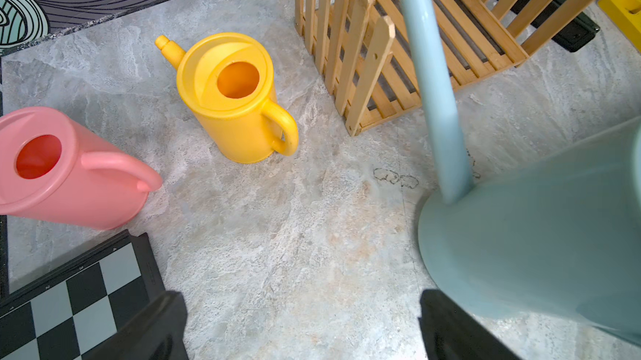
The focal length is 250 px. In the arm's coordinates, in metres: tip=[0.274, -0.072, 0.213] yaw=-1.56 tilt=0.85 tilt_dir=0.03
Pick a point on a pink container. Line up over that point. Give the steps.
Pink container: pixel (36, 169)
Where the gripper would land: (305, 277)
Error right in the picture ~ -0.250 m
Error up in the picture ~ 0.092 m
Picture right, in the arm's axes = (cos(yaw), sin(yaw)) = (cos(-1.56), sin(-1.56)) = (0.011, -1.000)
Picture up, in the arm's axes = (-sin(yaw), cos(yaw)) = (1.000, 0.011)
Move = error right * picture right + error up * picture up = -0.250 * (0.011, -1.000) + 0.092 * (1.000, 0.011) = (0.089, 0.251) m
Target = tip + move = (0.274, -0.072) + (0.089, 0.251) = (0.363, 0.179) m
Distance to move = sqrt(0.089**2 + 0.251**2) = 0.266 m
Lined up before moving (within 0.02 m)? 0.266 >= 0.02, so no
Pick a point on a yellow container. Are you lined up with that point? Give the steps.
Yellow container: pixel (226, 66)
Where the gripper would land: (305, 277)
Error right in the picture ~ -0.075 m
Error up in the picture ~ 0.183 m
Picture right, in the arm's axes = (cos(yaw), sin(yaw)) = (cos(-1.56), sin(-1.56)) = (0.011, -1.000)
Picture up, in the arm's axes = (-sin(yaw), cos(yaw)) = (1.000, 0.011)
Move = error right * picture right + error up * picture up = -0.075 * (0.011, -1.000) + 0.183 * (1.000, 0.011) = (0.182, 0.077) m
Target = tip + move = (0.274, -0.072) + (0.182, 0.077) = (0.456, 0.005) m
Distance to move = sqrt(0.182**2 + 0.077**2) = 0.198 m
Lined up (within 0.02 m)? 0.198 >= 0.02, so no
